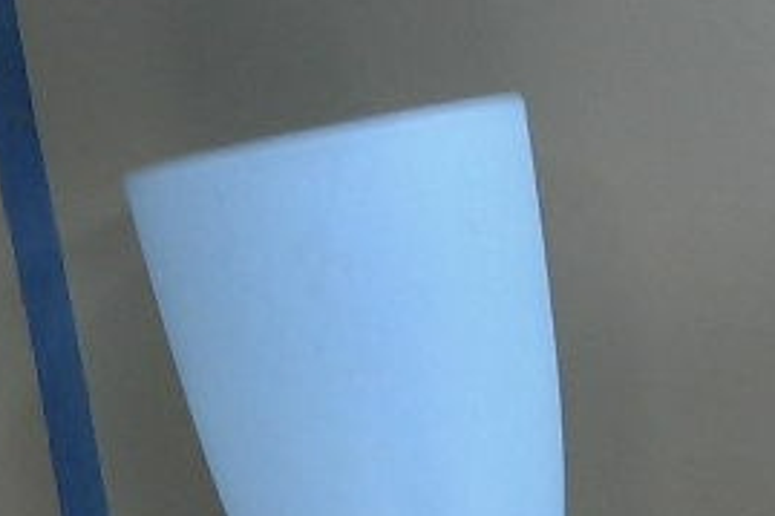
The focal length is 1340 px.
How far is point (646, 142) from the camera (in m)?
0.32
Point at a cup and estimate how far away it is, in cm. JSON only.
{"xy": [350, 272], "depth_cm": 23.3}
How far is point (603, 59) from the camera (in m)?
0.32
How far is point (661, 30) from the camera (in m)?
0.32
